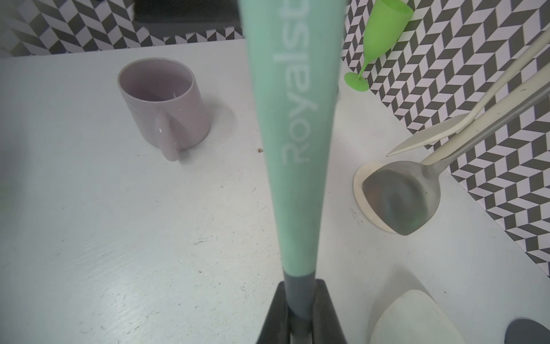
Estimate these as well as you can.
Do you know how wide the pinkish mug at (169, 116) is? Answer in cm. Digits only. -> 9.9
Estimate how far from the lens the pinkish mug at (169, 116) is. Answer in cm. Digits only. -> 27.1
